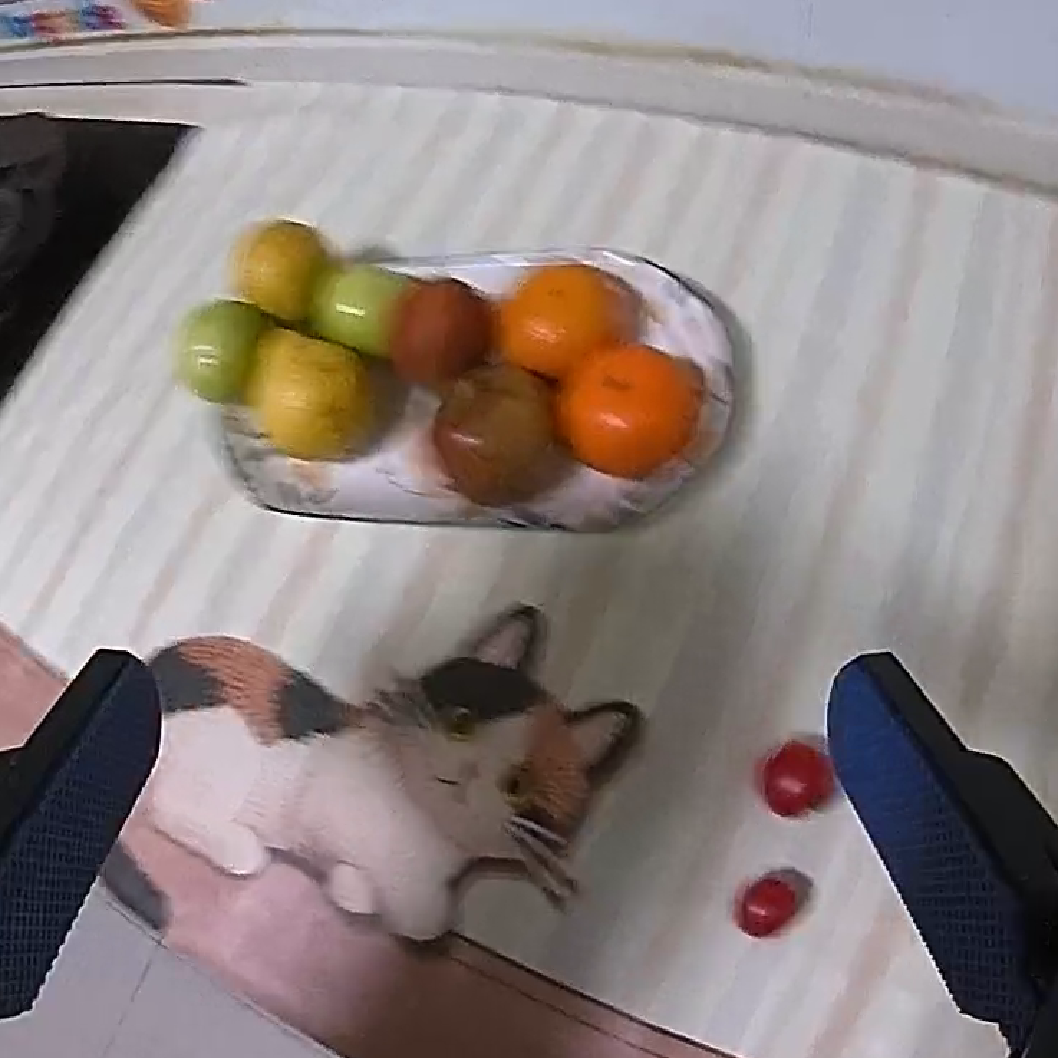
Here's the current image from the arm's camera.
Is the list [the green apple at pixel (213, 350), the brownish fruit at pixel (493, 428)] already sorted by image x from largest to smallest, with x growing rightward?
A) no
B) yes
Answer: A
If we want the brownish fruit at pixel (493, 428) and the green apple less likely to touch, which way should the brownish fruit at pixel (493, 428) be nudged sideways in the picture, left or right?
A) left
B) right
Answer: B
